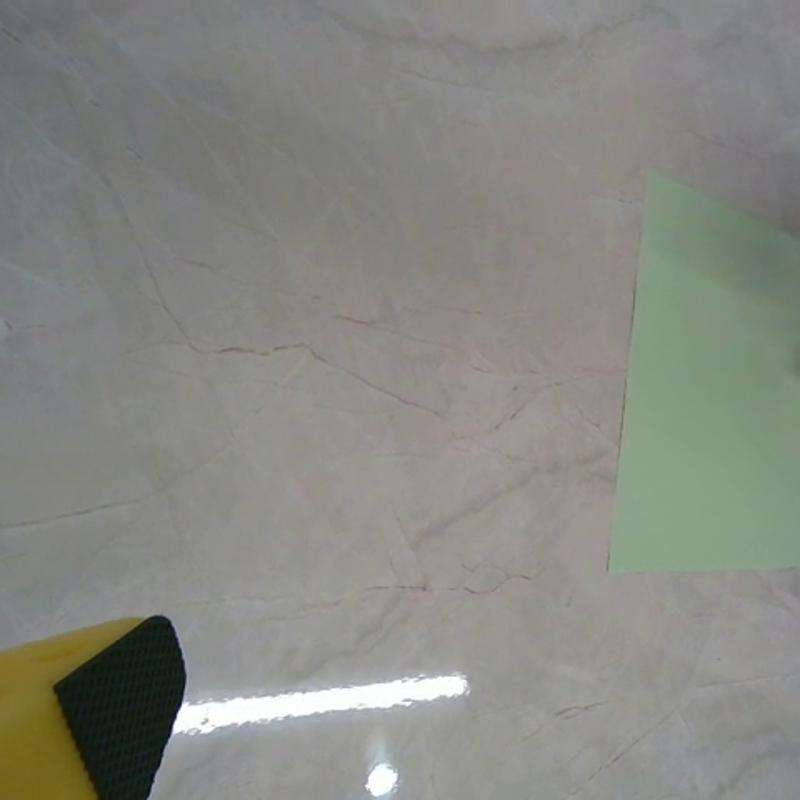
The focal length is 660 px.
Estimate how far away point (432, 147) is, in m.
0.253
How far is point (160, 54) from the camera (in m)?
0.199
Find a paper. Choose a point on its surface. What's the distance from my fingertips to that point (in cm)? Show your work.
Where the fingertips would meet: at (497, 649), depth ~ 9.3 cm
Paper: at (725, 482), depth ~ 35.8 cm
Ahead = object depth - fingertip depth = 35.8 - 9.3 = 26.5 cm
Right of the fingertips ~ 12.7 cm
Down from the fingertips ~ 0.9 cm
Straight-line distance = sqrt(ahead**2 + right**2 + down**2) = sqrt(26.5**2 + 12.7**2 + 0.9**2) = 29.4 cm
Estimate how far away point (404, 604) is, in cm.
24.8
